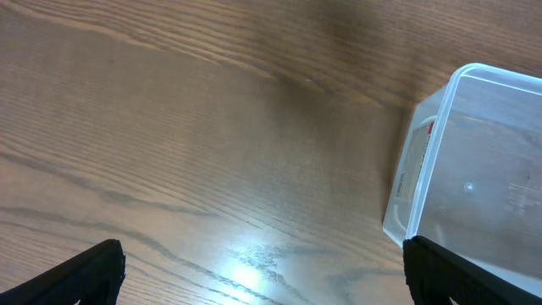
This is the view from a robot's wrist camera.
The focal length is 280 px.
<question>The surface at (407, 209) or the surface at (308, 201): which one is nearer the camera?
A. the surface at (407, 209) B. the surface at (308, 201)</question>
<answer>A</answer>
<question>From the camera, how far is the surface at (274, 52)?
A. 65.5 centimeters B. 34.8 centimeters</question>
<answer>B</answer>
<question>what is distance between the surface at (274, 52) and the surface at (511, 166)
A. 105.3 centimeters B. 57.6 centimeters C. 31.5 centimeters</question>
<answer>C</answer>
